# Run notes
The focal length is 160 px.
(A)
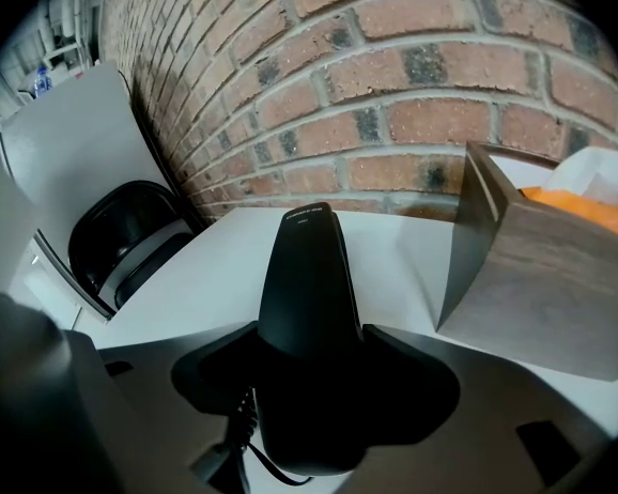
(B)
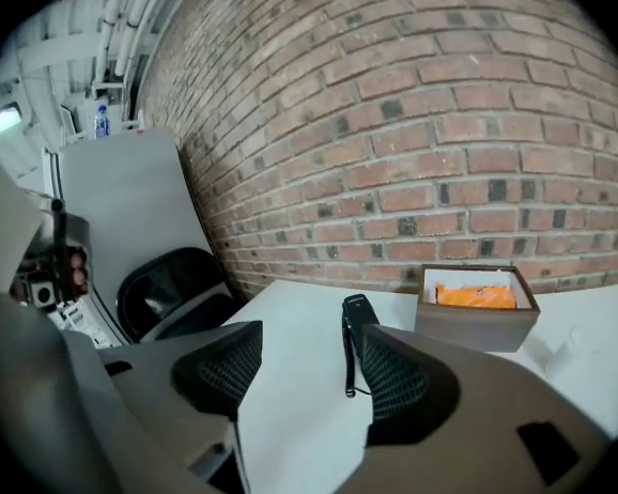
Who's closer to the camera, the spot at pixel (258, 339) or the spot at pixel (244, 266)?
spot at pixel (258, 339)

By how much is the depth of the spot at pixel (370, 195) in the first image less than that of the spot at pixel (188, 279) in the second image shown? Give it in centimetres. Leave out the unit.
31.4

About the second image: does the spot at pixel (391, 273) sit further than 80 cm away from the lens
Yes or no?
no

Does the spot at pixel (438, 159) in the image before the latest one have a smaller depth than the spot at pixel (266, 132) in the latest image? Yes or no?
yes

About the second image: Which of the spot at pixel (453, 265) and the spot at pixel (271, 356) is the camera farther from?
spot at pixel (271, 356)

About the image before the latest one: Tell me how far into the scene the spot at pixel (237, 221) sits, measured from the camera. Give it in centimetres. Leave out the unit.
36.0

